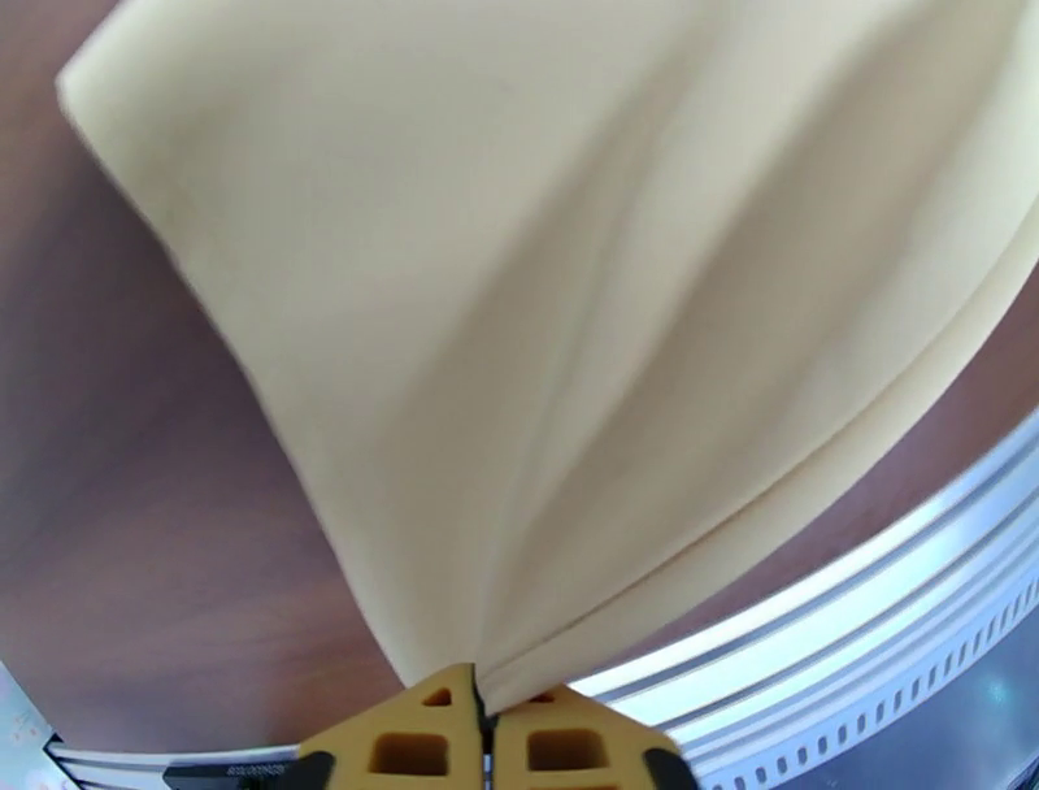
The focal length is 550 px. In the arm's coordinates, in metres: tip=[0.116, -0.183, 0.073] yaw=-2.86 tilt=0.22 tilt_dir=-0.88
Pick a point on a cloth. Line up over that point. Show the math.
Cloth: pixel (560, 324)
Spot straight below the gripper: (525, 523)
Error right in the image ≈ 0.007 m
Error up in the image ≈ 0.054 m
Image right, in the arm's axes = (cos(yaw), sin(yaw)) = (cos(-2.86), sin(-2.86)) = (-0.961, -0.278)
Image up, in the arm's axes = (-sin(yaw), cos(yaw)) = (0.278, -0.961)
Move = error right · image right + error up · image up = 0.007 · (-0.961, -0.278) + 0.054 · (0.278, -0.961) = (0.008, -0.054) m
New position = tip + move = (0.116, -0.183) + (0.008, -0.054) = (0.124, -0.237) m
Length of the move = √(0.008² + (-0.054)²) = 0.055 m
Already lined up (within 0.02 m)? 0.055 ≥ 0.02, so no
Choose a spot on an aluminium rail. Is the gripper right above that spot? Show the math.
Aluminium rail: pixel (831, 624)
Spot straight below the gripper: (525, 523)
Error right in the image ≈ 0.116 m
Error up in the image ≈ -0.048 m
Image right, in the arm's axes = (cos(yaw), sin(yaw)) = (cos(-2.86), sin(-2.86)) = (-0.961, -0.278)
Image up, in the arm's axes = (-sin(yaw), cos(yaw)) = (0.278, -0.961)
Move = error right · image right + error up · image up = 0.116 · (-0.961, -0.278) + (-0.048) · (0.278, -0.961) = (-0.125, 0.014) m
New position = tip + move = (0.116, -0.183) + (-0.125, 0.014) = (-0.009, -0.169) m
Length of the move = √((-0.125)² + 0.014²) = 0.126 m
Lined up (within 0.02 m)? 0.126 ≥ 0.02, so no
